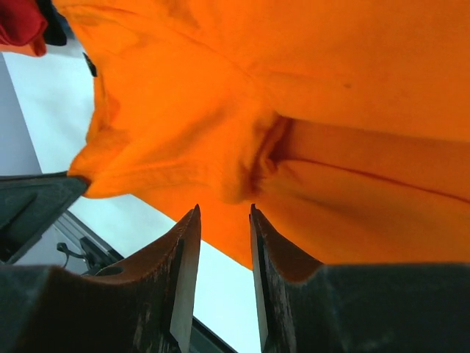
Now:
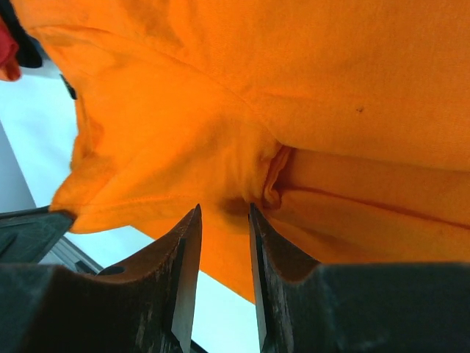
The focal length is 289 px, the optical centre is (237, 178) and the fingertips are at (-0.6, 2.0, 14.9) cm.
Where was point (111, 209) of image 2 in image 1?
[124, 174]
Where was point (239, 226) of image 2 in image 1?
[240, 195]
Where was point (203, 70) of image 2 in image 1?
[216, 49]
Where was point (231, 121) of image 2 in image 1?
[238, 94]
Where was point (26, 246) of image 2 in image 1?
[44, 206]
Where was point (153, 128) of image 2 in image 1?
[164, 103]
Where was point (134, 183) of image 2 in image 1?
[147, 151]
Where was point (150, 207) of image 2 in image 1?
[160, 173]
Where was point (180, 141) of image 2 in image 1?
[189, 114]
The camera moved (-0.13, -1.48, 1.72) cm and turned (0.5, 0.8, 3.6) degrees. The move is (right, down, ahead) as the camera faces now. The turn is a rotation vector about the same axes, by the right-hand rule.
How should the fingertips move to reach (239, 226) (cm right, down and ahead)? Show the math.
Same point in image 1: (240, 195)
Lens distortion: small
With the camera's turn undone = (240, 195) rotated by (-0.5, -0.8, -3.6) degrees = (237, 197)
Shift in y = 197 - 226 = -29 px
Pixels from centre = 197 - 178 = 19 px
Depth = (focal length * move down - pixels from centre * move ahead) / shift = (289 * (-1.48) - 19 * 1.72) / (-29) = (-427.72 - 32.68) / (-29) = -460.4 / (-29) = 15.9 cm
Right of the camera = (x - centre x) * depth / focal length = (239 - 237) * 15.9 / 289 = 0.1 cm
Down from the camera = (y - centre y) * depth / focal length = (226 - 178) * 15.9 / 289 = 2.6 cm
From the fingertips = (right, down, depth) - fingertips = (0.1, 2.6, 15.9) - (-0.6, 2.0, 14.9) = (0.7, 0.6, 1.0) cm
Would the fingertips close on that exact spot? maybe
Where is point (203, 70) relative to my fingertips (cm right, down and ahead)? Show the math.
Same point in image 1: (216, 49)
Lens distortion: small
With the camera's turn undone = (216, 49) rotated by (-0.5, -0.8, -3.6) degrees = (204, 54)
Shift in y = 54 - 70 = -16 px
Pixels from centre = 54 - 178 = -124 px
Depth = (focal length * move down - pixels from centre * move ahead) / shift = (289 * (-1.48) - (-124) * 1.72) / (-16) = (-427.72 - (-213.28)) / (-16) = -214.44 / (-16) = 13.4 cm
Right of the camera = (x - centre x) * depth / focal length = (203 - 237) * 13.4 / 289 = -1.6 cm
Down from the camera = (y - centre y) * depth / focal length = (70 - 178) * 13.4 / 289 = -5.0 cm
From the fingertips = (right, down, depth) - fingertips = (-1.6, -5.0, 13.4) - (-0.6, 2.0, 14.9) = (-1.0, -7.0, -1.5) cm
Would the fingertips close on that exact spot? no
